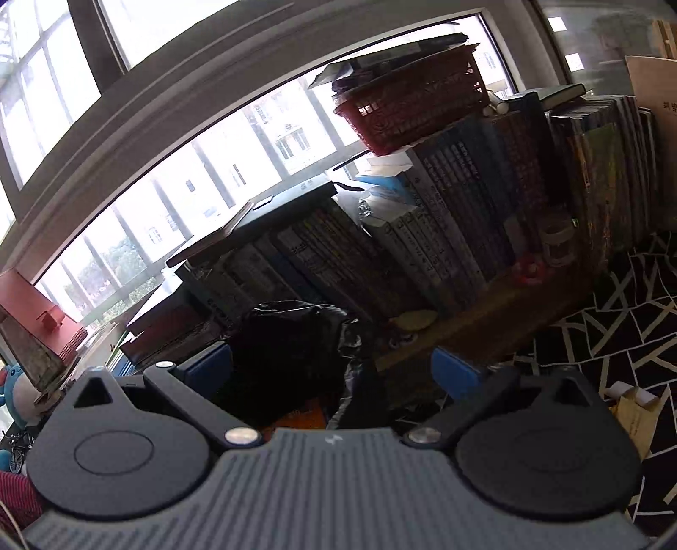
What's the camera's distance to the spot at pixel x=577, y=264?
36.6 cm.
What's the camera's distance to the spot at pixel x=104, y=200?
44.2 cm.
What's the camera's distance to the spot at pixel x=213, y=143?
50.4 cm.
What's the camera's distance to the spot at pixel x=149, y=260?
58.1 cm.
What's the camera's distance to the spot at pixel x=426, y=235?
35.7 cm.
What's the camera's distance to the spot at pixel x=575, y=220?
34.8 cm.
